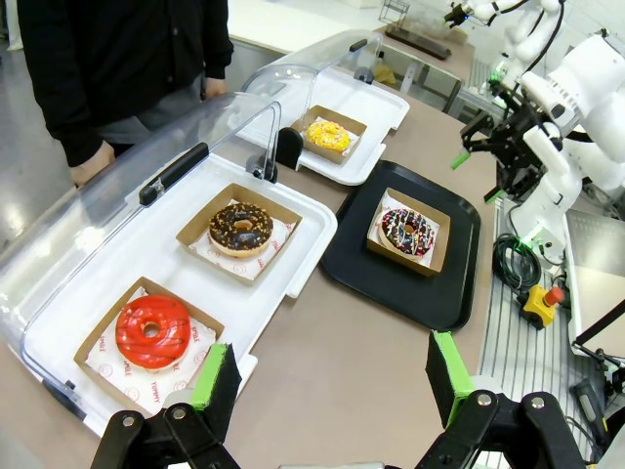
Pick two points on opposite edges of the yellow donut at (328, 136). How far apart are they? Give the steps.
True span: about 8.8 cm
Opposite edges: (308, 128), (349, 141)
Span in pixels = sqrt((349 - 308)^2 + (141 - 128)^2) = 43 px
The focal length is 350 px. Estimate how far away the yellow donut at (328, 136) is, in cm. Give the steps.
Distance from the camera = focal length * true span / span in pixels = 350 * 8.8 / 43 = 71.6 cm
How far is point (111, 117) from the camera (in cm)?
57.4
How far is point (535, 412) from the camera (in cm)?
7.7
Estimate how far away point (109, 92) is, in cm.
53.0
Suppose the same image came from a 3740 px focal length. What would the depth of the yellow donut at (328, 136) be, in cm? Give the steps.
Distance from the camera = focal length * true span / span in pixels = 3740 * 8.8 / 43 = 765.4 cm
